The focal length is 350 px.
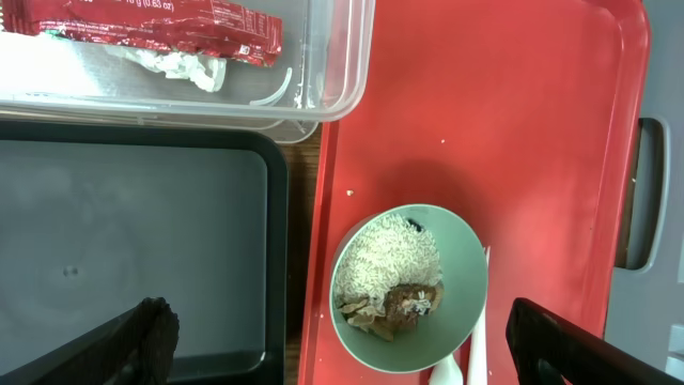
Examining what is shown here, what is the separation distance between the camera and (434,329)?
26.7cm

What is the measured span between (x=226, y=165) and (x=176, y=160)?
0.03 meters

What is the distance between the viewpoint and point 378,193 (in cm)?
27.2

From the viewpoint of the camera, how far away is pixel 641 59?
319 mm

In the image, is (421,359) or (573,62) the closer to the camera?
(421,359)

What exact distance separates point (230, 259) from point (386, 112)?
0.519ft

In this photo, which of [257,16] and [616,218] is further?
[616,218]

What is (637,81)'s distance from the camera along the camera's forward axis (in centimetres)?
32.2

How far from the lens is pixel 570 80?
1.032 ft

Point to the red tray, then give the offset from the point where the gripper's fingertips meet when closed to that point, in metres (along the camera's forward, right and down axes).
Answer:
(502, 107), offset (0.202, 0.139, -0.108)

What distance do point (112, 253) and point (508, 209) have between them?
0.31 m

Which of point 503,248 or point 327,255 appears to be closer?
point 327,255

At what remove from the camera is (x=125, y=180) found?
0.727 feet

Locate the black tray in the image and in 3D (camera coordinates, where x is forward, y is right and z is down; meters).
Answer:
(118, 246), at (0.224, -0.146, 0.034)

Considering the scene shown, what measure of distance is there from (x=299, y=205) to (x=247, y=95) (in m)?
0.09

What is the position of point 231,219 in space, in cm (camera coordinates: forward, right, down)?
(24.3, -7.8, 1.8)

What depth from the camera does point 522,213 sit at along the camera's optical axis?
1.028ft

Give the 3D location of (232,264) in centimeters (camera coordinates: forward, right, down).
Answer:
(24.6, -7.8, 5.0)

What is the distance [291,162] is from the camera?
9.90 inches
